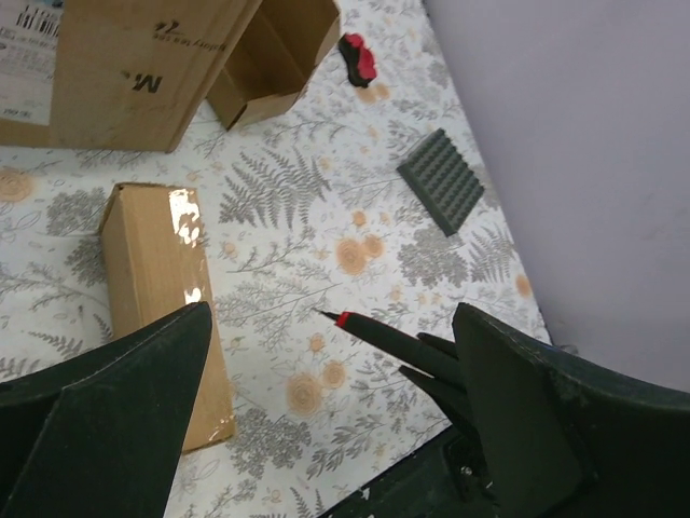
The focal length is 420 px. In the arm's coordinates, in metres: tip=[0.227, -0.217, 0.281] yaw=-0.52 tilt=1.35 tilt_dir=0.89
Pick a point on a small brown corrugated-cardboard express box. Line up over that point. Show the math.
Small brown corrugated-cardboard express box: at (152, 231)
Going straight down, the gripper lands at: (142, 389)
Gap right in the picture ~ -0.035 m (measured in the arm's xy plane; from this camera angle, the point appears right of the landing spot)
Gap up in the picture ~ 0.091 m
Picture right, in the arm's axes = (cos(yaw), sin(yaw)) = (cos(-0.52), sin(-0.52)) = (0.868, -0.497)
Picture up, in the arm's axes = (-sin(yaw), cos(yaw)) = (0.497, 0.868)
Move = gap right * picture right + gap up * picture up = -0.035 * (0.868, -0.497) + 0.091 * (0.497, 0.868) = (0.015, 0.096) m
New position = tip + move = (0.227, -0.217) + (0.015, 0.096) = (0.242, -0.121) m
Distance to move = sqrt(0.015**2 + 0.096**2) = 0.097 m
Lined up to begin with (within 0.02 m)? 0.097 >= 0.02, so no
